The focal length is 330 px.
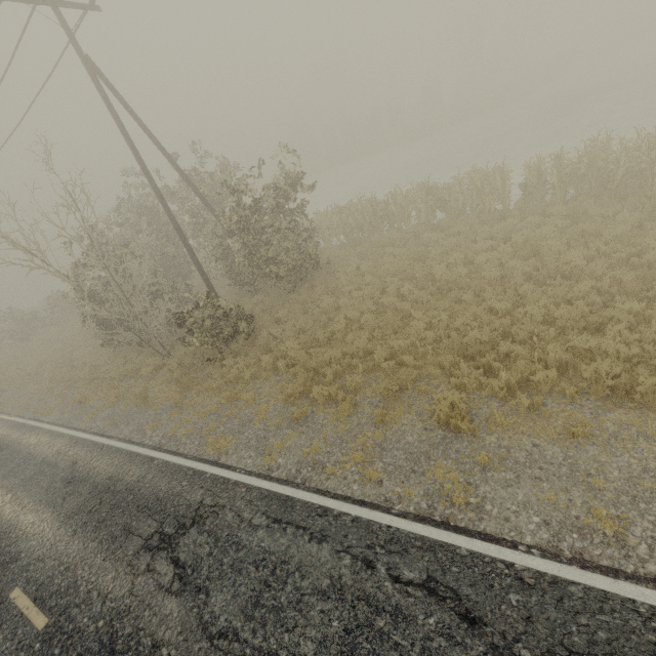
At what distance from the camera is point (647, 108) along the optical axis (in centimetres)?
1923

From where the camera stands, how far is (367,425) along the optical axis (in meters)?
7.69

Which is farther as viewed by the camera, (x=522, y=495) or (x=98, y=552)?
(x=98, y=552)

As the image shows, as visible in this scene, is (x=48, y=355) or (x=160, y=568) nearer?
(x=160, y=568)

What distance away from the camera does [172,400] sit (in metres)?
11.1

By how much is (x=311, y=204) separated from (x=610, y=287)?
28.8m

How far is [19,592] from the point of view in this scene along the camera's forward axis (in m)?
7.15

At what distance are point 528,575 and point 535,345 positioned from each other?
4.51 meters

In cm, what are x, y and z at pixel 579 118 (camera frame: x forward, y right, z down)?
(2233, 1713, -1427)

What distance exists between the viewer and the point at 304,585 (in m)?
5.28

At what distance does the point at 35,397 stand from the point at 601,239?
25468 mm

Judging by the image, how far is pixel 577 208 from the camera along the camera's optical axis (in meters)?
11.3

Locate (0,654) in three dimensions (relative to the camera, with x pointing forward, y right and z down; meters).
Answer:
(6.19, -6.18, 6.16)

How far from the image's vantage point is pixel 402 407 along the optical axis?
766cm

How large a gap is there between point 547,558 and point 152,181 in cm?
1556

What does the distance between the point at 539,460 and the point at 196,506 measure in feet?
23.1

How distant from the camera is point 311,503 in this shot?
21.2 ft

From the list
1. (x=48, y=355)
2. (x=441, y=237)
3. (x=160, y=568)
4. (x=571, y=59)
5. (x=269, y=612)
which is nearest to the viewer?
(x=269, y=612)

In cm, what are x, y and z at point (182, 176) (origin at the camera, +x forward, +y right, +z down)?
(1387, -613, -639)

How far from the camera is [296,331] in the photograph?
12.6 meters

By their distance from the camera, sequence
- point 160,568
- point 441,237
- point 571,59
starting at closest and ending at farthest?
point 160,568 < point 441,237 < point 571,59

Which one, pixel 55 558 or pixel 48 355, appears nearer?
pixel 55 558
